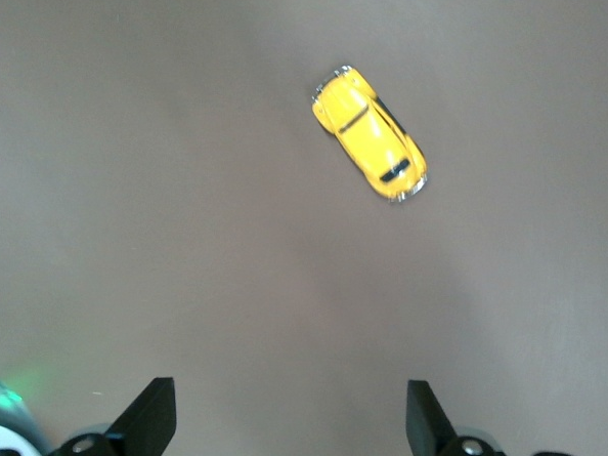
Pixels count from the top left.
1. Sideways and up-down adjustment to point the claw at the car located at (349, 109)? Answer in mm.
Right by 33 mm; up by 143 mm.
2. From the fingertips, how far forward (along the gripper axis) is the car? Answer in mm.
142 mm.
